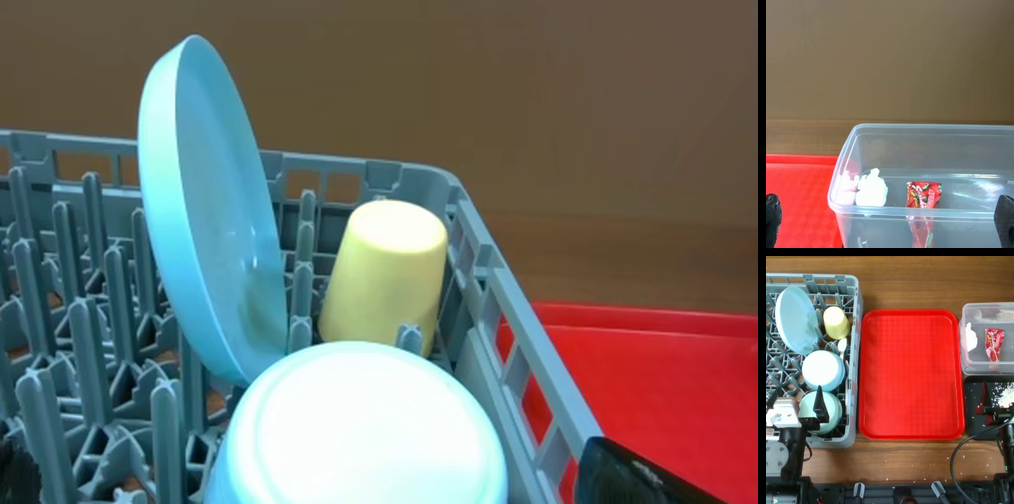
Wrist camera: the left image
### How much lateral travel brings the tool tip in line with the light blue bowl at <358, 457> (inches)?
0.7 in to the right.

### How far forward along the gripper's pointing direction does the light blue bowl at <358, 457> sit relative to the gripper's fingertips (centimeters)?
Approximately 7.1 cm.

